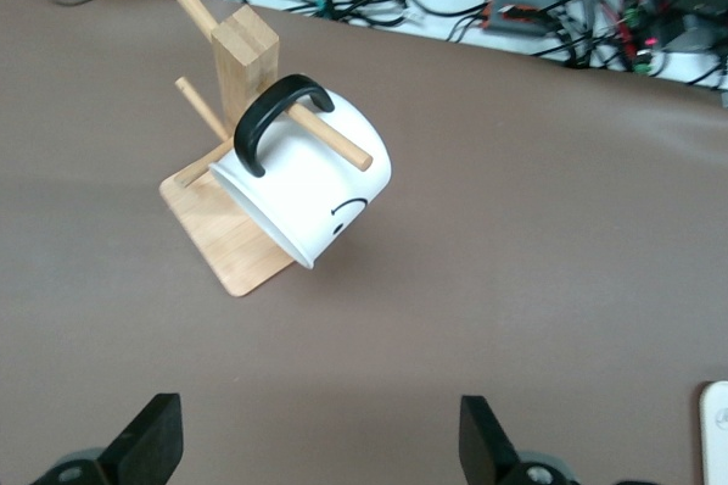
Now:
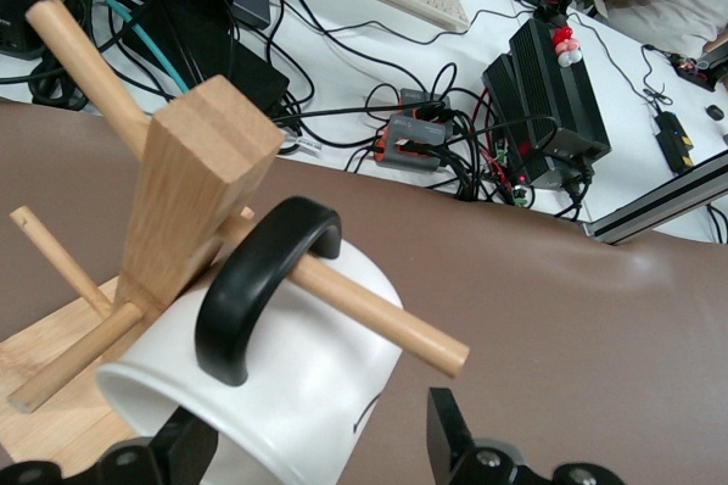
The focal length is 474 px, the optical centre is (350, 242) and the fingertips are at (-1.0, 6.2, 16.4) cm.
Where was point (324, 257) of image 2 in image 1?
[323, 111]
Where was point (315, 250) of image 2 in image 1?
[319, 106]
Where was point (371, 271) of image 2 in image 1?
[356, 120]
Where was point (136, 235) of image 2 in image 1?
[224, 94]
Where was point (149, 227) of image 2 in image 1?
[227, 89]
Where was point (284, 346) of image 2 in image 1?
[292, 158]
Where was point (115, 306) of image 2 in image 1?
[228, 136]
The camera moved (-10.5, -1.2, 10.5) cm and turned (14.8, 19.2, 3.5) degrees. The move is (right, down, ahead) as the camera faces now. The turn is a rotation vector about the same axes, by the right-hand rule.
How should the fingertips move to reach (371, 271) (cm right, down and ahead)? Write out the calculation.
Same point in image 1: (356, 120)
Lens distortion: small
Corrected for the turn = (356, 120) rotated by (-14.8, -19.2, -3.5) degrees = (189, 248)
Disparity in x = 189 − 371 = -182 px
Pixels from centre = 189 − 350 = -161 px
Depth = (focal length × move right − pixels from centre × move ahead) ÷ disparity = (474 × (-10.5) − (-161) × 10.5) ÷ (-182) = (-4977 − (-1690.5)) ÷ (-182) = -3286.5 ÷ (-182) = 18.1 cm
Right of the camera = (x − centre x) × depth ÷ focal length = (371 − 350) × 18.1 ÷ 474 = 0.8 cm
Down from the camera = (y − centre y) × depth ÷ focal length = (271 − 242) × 18.1 ÷ 474 = 1.1 cm
Offset = (right, down, depth) − fingertips = (0.8, 1.1, 18.1) − (-1.0, 6.2, 16.4) = (1.8, -5.1, 1.7) cm
Between the fingers? no
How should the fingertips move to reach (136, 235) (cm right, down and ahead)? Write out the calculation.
Same point in image 1: (224, 94)
Lens distortion: small
Corrected for the turn = (224, 94) rotated by (-14.8, -19.2, -3.5) degrees = (34, 223)
Disparity in x = 34 − 136 = -102 px
Pixels from centre = 34 − 350 = -316 px
Depth = (focal length × move right − pixels from centre × move ahead) ÷ disparity = (474 × (-10.5) − (-316) × 10.5) ÷ (-102) = (-4977 − (-3318)) ÷ (-102) = -1659 ÷ (-102) = 16.3 cm
Right of the camera = (x − centre x) × depth ÷ focal length = (136 − 350) × 16.3 ÷ 474 = -7.4 cm
Down from the camera = (y − centre y) × depth ÷ focal length = (235 − 242) × 16.3 ÷ 474 = -0.2 cm
Offset = (right, down, depth) − fingertips = (-7.4, -0.2, 16.3) − (-1.0, 6.2, 16.4) = (-6.4, -6.4, -0.1) cm
Between the fingers? no
